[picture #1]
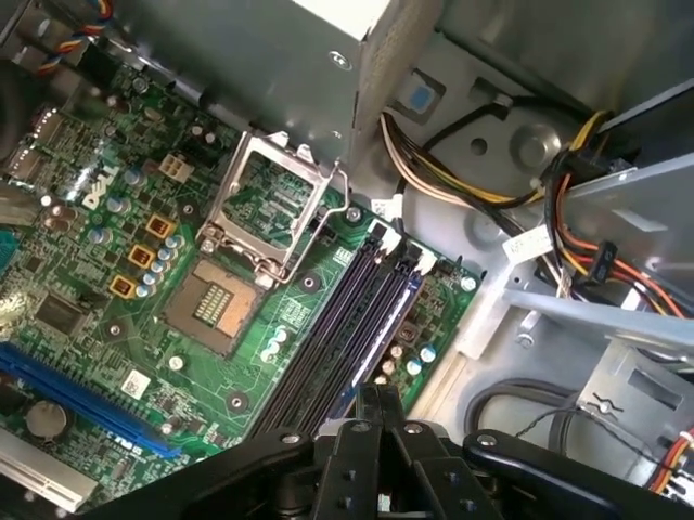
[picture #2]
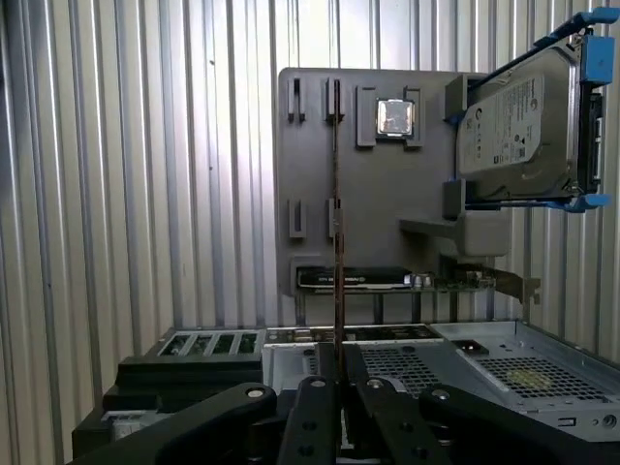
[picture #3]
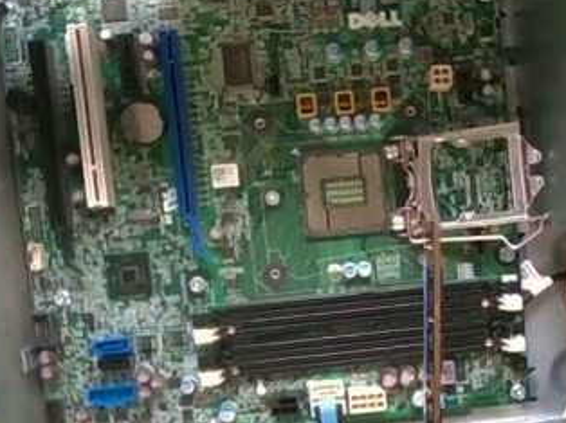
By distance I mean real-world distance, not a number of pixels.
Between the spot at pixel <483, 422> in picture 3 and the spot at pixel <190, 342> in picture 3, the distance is 6.3 inches.
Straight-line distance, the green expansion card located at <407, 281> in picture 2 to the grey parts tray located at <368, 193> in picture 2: 4.0 inches.
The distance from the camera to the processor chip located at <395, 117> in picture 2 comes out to 13.9 inches.
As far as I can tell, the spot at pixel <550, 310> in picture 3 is 14.2 inches from the camera.
